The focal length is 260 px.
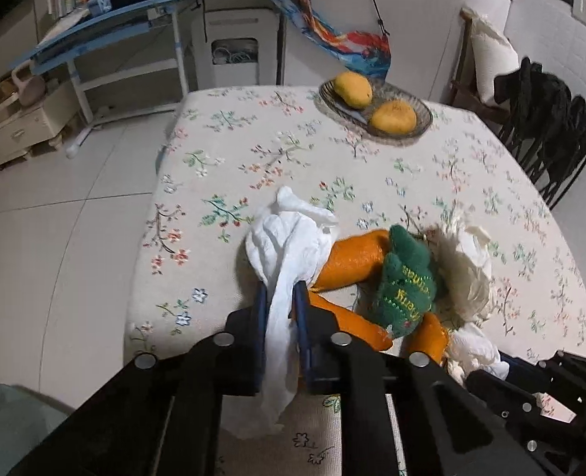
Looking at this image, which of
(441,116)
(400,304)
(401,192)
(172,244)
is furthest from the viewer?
(441,116)

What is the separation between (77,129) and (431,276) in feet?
5.310

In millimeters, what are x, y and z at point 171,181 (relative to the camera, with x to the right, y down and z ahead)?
(-101, -46, 194)

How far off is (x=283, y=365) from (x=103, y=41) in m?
1.032

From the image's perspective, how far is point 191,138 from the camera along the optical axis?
22.7cm

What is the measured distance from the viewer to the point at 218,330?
0.136 meters

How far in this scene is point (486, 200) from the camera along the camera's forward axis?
22.6cm

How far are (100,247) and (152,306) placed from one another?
2.293 feet

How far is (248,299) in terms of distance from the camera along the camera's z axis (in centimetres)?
14.9

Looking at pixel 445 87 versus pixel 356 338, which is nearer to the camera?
pixel 356 338

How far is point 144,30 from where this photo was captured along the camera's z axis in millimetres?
519

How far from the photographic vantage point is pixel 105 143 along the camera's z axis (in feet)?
2.947

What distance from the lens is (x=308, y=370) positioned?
6.8 centimetres

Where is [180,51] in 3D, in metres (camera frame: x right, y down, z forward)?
(-0.465, -0.792, 0.799)

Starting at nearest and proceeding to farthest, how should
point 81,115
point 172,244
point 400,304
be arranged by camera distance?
1. point 400,304
2. point 172,244
3. point 81,115

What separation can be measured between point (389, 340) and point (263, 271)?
0.078m

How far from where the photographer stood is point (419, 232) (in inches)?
7.61

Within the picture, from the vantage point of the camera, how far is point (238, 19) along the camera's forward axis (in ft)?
2.362

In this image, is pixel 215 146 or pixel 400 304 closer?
pixel 400 304

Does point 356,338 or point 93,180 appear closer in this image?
point 356,338

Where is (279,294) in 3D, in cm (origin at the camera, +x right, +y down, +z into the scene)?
(-0.5, 2.2, 10.0)

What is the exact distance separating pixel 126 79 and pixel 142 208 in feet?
2.857

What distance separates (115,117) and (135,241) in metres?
0.855
